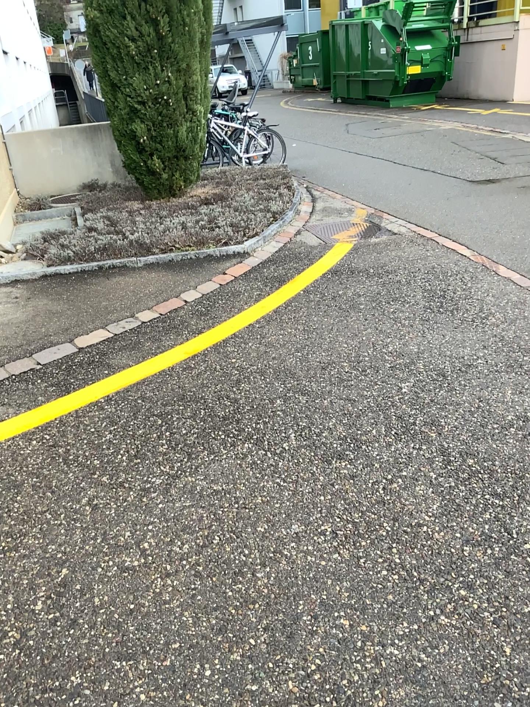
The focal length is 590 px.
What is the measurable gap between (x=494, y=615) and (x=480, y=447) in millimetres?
852

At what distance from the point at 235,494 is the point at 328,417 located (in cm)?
67

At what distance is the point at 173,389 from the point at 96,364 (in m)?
0.54

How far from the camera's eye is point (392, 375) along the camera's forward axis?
305cm

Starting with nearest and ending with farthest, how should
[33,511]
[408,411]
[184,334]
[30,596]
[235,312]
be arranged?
1. [30,596]
2. [33,511]
3. [408,411]
4. [184,334]
5. [235,312]

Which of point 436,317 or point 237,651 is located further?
point 436,317

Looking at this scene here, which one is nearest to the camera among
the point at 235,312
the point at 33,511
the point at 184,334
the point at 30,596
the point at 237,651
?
the point at 237,651

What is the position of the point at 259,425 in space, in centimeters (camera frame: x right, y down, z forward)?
(-2, 37, 269)

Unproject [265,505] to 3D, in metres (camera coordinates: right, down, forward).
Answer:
(0.00, 0.60, 2.19)

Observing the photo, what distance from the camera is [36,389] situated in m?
3.07

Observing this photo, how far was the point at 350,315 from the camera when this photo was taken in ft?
12.4

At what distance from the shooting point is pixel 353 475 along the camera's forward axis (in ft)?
7.64

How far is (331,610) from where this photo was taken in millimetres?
1760

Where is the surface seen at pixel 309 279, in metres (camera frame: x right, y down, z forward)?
(0.34, -0.50, 4.35)

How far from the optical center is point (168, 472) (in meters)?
2.41

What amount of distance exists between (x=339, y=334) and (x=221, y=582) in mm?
1941

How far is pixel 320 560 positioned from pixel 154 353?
180 cm

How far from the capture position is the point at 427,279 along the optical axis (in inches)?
170

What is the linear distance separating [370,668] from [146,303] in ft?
9.73

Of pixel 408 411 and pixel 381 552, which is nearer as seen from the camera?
pixel 381 552

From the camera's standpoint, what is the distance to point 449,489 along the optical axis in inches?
87.5

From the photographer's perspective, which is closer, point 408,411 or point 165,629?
point 165,629

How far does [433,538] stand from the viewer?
2.00 meters
